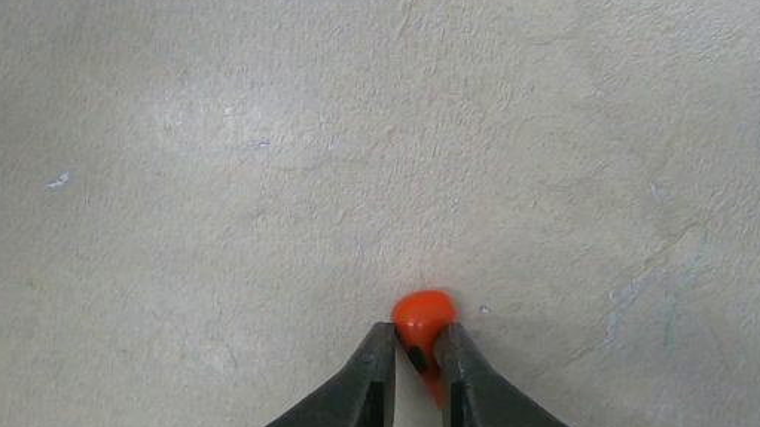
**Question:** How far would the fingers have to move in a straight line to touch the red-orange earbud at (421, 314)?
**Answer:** 0.6 cm

